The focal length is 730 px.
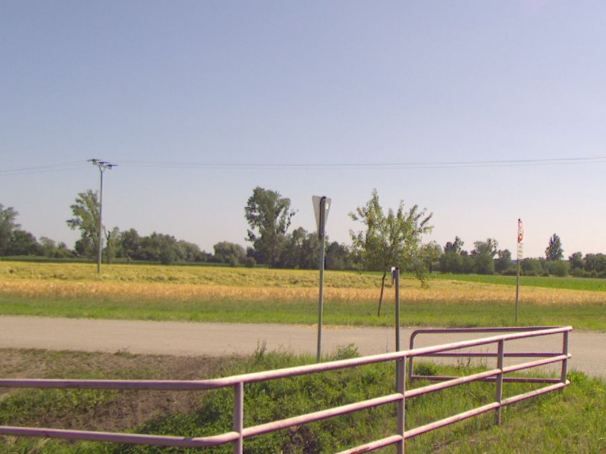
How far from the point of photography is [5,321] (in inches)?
770

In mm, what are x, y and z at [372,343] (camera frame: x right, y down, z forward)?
(1492, 2389, 15372)

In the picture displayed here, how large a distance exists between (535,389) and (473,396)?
1.15 meters

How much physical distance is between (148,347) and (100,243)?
5561 centimetres

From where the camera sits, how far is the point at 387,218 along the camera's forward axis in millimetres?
25871

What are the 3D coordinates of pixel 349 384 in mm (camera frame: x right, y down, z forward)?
(732, 2355, 11132)

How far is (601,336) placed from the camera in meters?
17.0

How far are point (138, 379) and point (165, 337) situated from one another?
3.81 m

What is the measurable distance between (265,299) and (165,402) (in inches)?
934

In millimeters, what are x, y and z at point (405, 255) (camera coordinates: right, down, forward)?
(3539, 947, 25049)

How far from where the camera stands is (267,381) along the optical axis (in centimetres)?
1153

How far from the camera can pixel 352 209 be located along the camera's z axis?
2583 cm

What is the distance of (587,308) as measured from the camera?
3843 centimetres

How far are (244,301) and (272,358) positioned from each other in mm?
22425

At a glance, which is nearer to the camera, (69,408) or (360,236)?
(69,408)

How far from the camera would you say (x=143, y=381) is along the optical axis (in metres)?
12.3

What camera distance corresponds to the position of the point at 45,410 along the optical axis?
1194cm

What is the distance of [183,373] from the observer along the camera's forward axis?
12.6 meters

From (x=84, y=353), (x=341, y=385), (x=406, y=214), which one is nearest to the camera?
(x=341, y=385)

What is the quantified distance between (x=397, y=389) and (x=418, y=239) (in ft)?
51.3

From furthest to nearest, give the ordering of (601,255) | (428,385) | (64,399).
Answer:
(601,255), (64,399), (428,385)

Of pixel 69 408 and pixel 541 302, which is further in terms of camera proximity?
pixel 541 302

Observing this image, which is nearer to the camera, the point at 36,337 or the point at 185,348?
the point at 185,348
